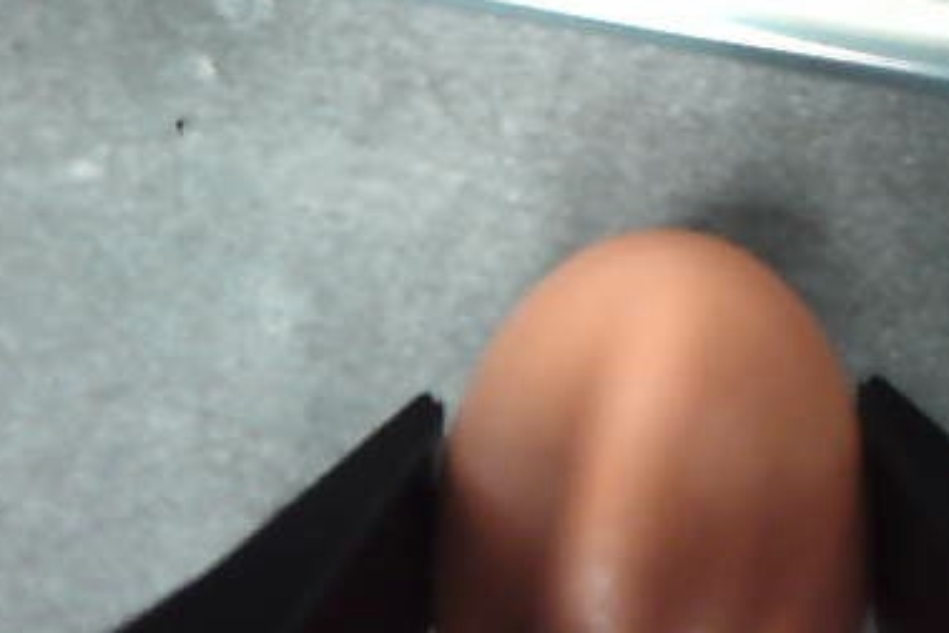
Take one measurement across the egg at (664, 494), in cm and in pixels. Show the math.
Real size ≈ 3.7 cm
Edges: (443, 494), (862, 494)
Size in pixels = 862 - 443 = 419 px
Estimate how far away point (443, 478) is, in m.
0.104
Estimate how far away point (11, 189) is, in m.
0.157
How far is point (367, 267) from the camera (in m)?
0.148
